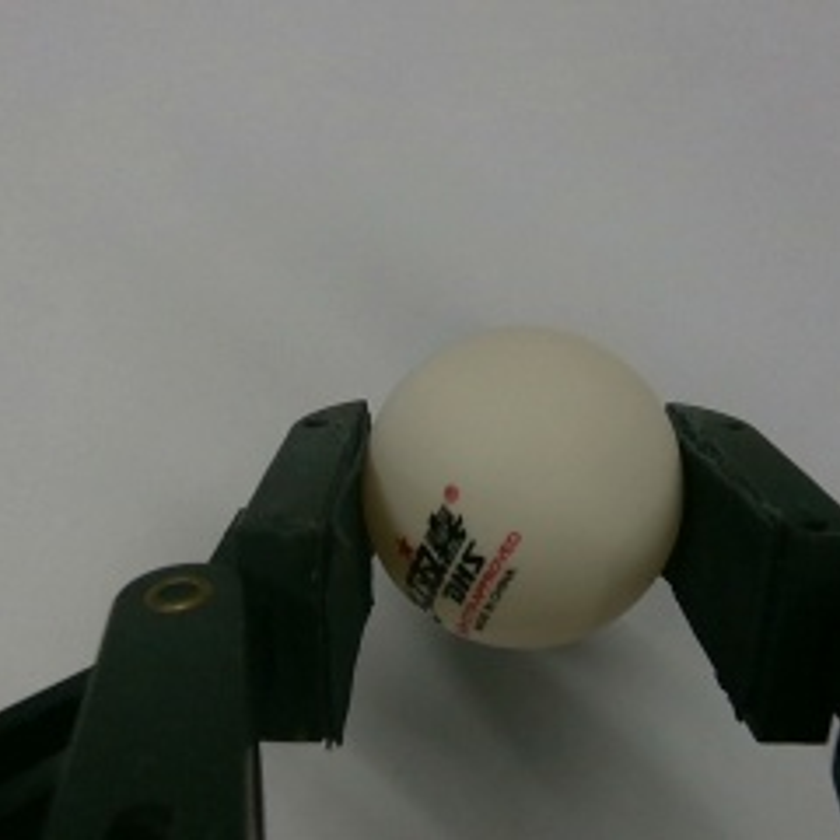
**What's the z-distance of the white ping-pong ball from the camera? (in inches) Reply in plain English.**
Estimated at 2.7 inches.

**the white ping-pong ball how wide
(in inches) Reply in plain English.**
That'd be about 1.3 inches.

